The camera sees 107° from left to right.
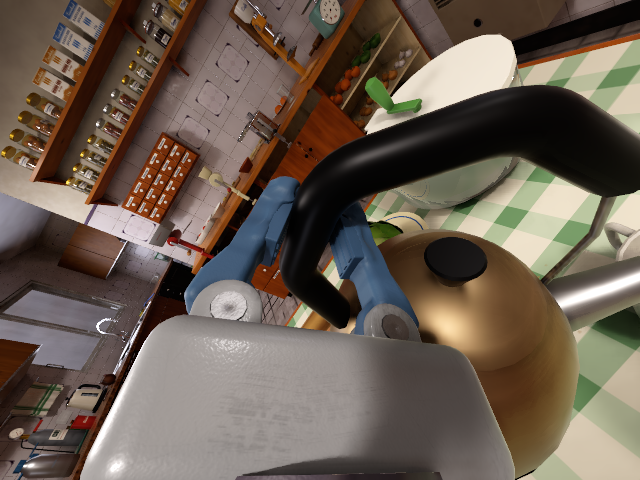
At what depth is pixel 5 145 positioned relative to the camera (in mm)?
1522

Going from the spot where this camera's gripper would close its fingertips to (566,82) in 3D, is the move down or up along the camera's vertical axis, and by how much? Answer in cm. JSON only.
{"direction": "up", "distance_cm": 22.0}

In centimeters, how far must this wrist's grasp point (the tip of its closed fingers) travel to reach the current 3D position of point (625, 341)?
31.5

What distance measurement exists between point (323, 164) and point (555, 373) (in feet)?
0.505

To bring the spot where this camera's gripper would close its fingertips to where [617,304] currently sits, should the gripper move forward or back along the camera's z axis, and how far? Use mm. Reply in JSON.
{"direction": "forward", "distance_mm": 21}

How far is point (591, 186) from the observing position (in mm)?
86

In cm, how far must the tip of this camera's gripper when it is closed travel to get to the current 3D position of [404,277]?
7.7

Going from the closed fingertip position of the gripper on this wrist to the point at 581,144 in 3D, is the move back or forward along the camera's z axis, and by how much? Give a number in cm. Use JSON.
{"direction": "back", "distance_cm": 5.0}

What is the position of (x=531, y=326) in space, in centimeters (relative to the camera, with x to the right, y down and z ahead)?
(10.6, 4.3, 11.8)

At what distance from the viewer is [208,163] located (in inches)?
77.17

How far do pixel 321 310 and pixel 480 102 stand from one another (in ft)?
0.405

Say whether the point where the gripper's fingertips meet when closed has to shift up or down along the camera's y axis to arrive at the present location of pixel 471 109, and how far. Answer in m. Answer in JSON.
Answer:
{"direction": "up", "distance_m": 0.020}

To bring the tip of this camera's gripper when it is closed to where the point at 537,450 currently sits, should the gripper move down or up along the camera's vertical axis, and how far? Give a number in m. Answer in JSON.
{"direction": "down", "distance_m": 0.133}

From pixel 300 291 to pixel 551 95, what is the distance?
0.121m

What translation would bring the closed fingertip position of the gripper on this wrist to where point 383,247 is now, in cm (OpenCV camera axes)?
(5.4, 2.5, 6.5)

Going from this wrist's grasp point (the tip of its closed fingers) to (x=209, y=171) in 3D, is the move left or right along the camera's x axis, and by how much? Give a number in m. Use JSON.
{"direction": "left", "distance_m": 0.675}

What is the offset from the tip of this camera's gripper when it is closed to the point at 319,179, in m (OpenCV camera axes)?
(0.004, -0.002, -0.038)

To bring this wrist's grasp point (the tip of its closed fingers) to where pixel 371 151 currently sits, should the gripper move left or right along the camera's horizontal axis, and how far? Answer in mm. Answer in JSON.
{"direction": "right", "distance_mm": 20}

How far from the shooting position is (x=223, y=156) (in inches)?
77.98

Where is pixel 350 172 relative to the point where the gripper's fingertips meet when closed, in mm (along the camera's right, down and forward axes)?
(14, -3, -43)
